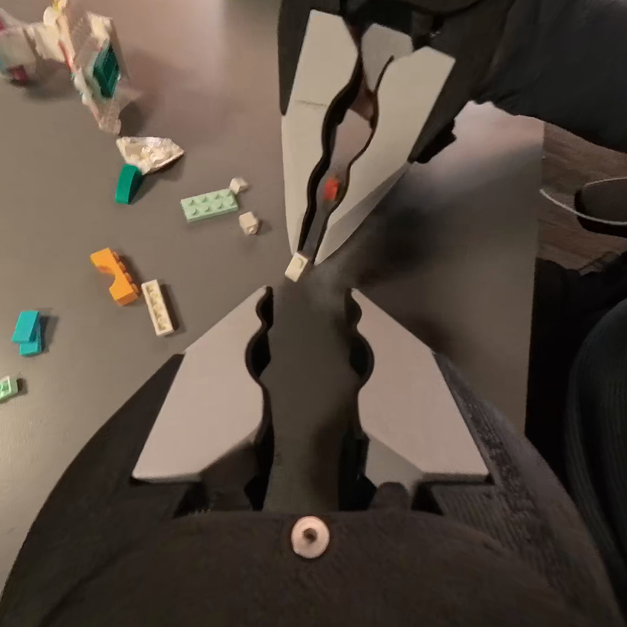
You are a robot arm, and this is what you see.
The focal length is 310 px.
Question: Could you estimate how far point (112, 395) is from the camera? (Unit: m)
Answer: approximately 0.152 m

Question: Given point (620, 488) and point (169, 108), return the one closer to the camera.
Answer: point (620, 488)

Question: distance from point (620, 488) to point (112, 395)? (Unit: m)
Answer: approximately 0.296 m

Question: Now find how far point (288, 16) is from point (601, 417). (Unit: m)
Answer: approximately 0.295 m

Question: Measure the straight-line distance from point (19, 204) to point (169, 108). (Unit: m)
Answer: approximately 0.120 m

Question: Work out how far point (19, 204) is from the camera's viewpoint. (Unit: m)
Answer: approximately 0.190 m

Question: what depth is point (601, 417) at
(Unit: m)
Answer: approximately 0.211 m

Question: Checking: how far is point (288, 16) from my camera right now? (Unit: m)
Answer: approximately 0.139 m

